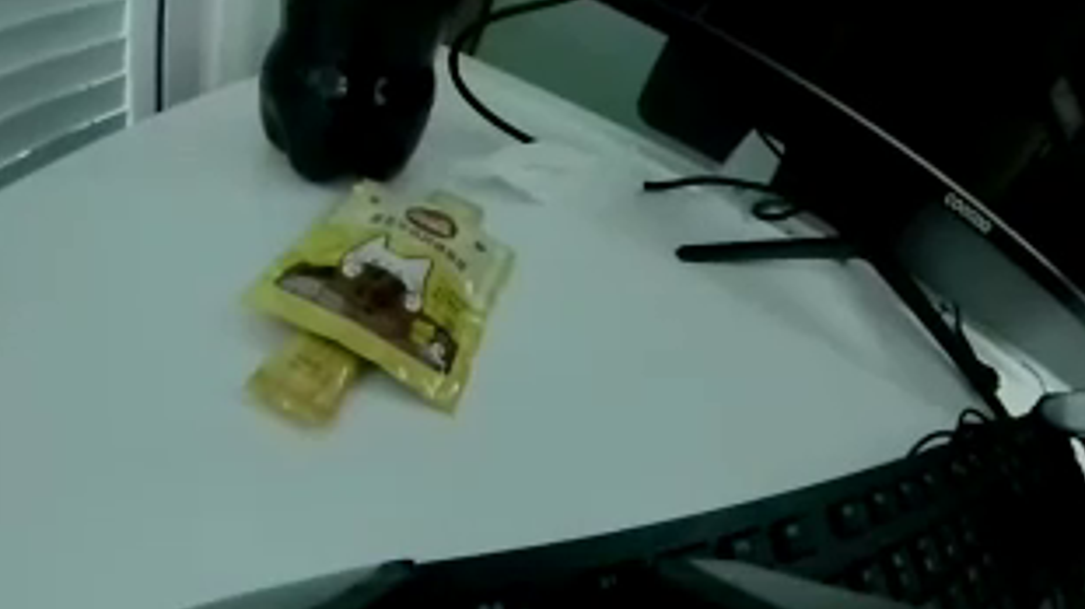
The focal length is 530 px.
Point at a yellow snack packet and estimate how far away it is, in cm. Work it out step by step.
Location: (400, 285)
Opposite edges: (314, 230), (484, 320)
Size in pixels = sqrt((484 - 314)^2 + (320 - 230)^2) = 192 px
Real size ≈ 7.4 cm
Depth = focal length * real size / size in pixels = 530 * 7.4 / 192 = 20.4 cm
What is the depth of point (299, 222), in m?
0.21
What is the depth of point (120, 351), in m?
0.14
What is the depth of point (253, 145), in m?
0.24
